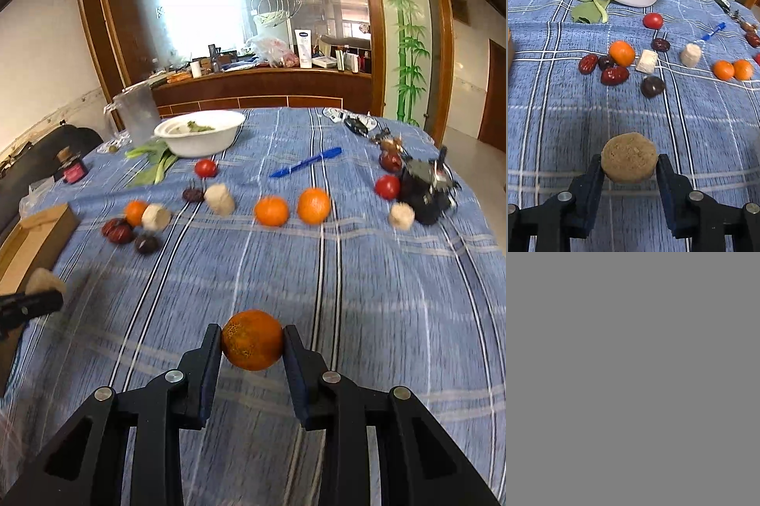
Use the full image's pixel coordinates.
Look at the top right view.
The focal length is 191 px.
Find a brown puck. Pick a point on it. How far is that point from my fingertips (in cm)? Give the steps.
Where the fingertips would meet: pixel (630, 159), depth ~ 13.1 cm
Brown puck: pixel (628, 162), depth ~ 10.0 cm
Ahead = object depth - fingertip depth = 10.0 - 13.1 = -3.1 cm
Right of the fingertips ~ -0.1 cm
Down from the fingertips ~ -0.6 cm
Distance = sqrt(ahead**2 + right**2 + down**2) = sqrt((-3.1)**2 + (-0.1)**2 + (-0.6)**2) = 3.2 cm
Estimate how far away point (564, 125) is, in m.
0.182
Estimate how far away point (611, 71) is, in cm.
20.7
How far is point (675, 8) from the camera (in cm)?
36.3
